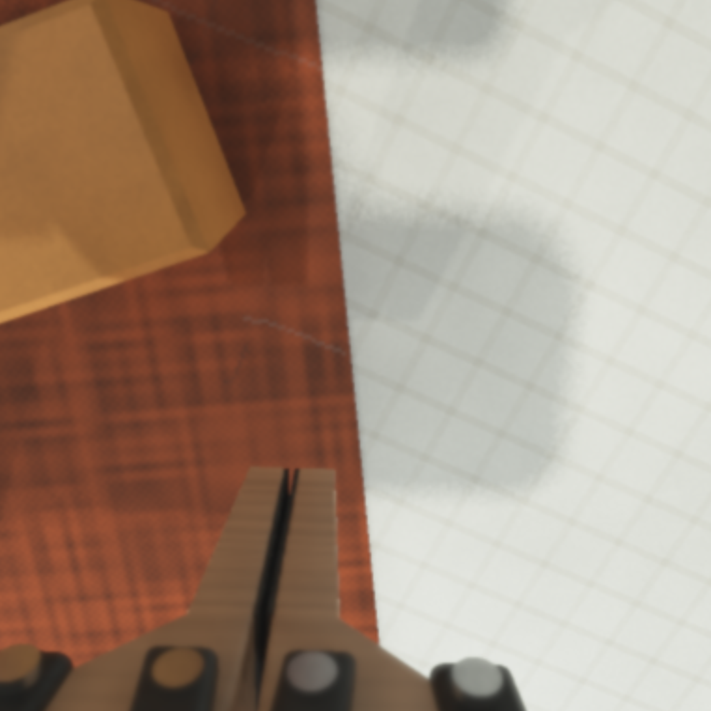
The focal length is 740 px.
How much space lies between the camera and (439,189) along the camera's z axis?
118mm

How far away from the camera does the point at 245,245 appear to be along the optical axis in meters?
0.121

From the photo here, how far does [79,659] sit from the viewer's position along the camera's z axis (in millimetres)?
150

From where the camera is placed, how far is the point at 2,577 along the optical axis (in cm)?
14.4

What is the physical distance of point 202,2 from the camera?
0.108 meters

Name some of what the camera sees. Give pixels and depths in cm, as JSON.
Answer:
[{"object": "block", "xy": [56, 153], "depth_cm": 8.5}]

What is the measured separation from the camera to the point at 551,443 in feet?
0.438

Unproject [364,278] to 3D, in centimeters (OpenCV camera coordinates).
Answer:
(0.2, -1.3, 12.4)

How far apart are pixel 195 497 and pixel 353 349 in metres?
0.040

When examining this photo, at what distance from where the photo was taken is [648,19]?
0.109m

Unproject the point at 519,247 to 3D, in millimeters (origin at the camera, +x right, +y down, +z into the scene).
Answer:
(27, -18, 121)

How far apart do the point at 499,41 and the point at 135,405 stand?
3.36 inches

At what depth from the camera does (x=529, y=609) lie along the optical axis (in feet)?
0.479
